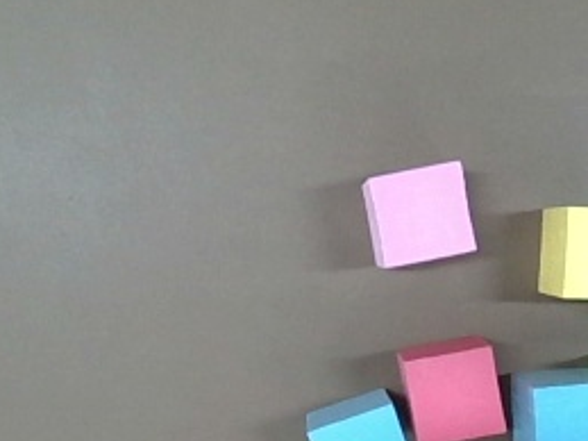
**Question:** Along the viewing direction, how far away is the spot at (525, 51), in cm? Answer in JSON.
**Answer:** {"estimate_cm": 63.6}

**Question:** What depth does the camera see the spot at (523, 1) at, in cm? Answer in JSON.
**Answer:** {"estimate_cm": 63.6}

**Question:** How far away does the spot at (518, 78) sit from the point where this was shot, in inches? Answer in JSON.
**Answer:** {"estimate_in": 25.0}

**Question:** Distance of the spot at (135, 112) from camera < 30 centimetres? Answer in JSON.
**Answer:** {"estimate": false}

